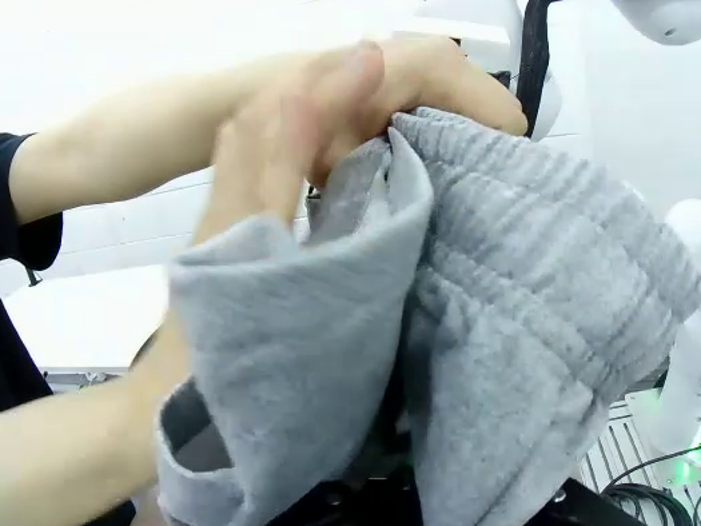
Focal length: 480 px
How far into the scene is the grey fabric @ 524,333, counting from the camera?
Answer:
~3.1in
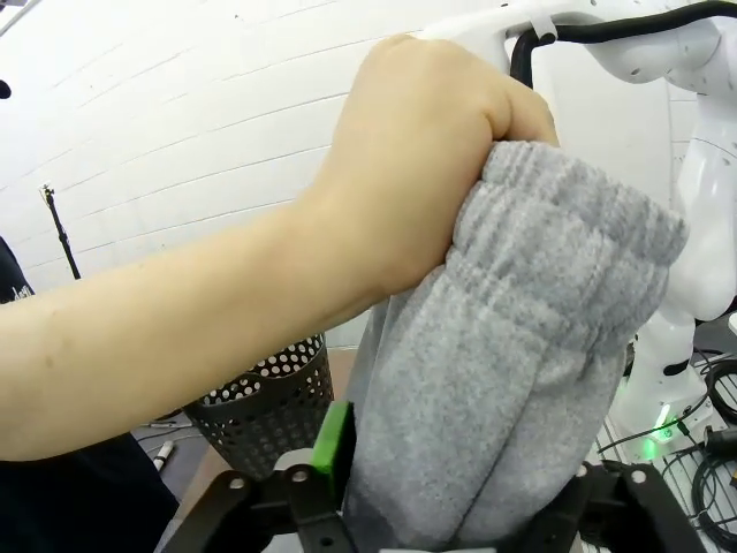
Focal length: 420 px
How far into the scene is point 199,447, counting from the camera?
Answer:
~73.5in
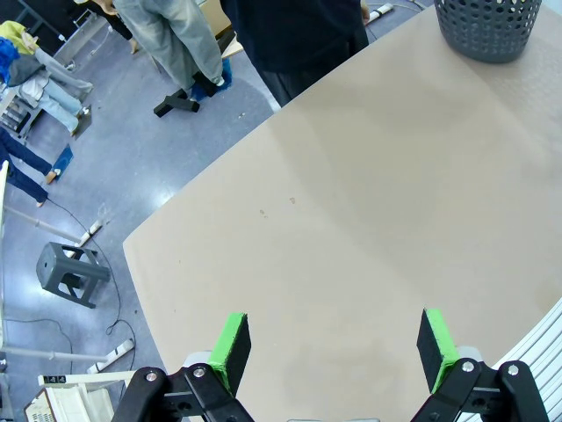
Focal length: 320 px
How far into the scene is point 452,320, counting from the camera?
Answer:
~14.8in
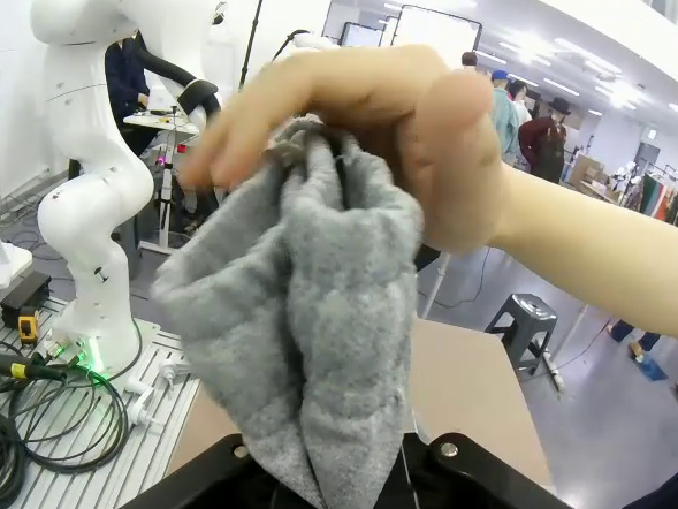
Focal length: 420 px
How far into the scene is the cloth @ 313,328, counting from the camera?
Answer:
~2.8in
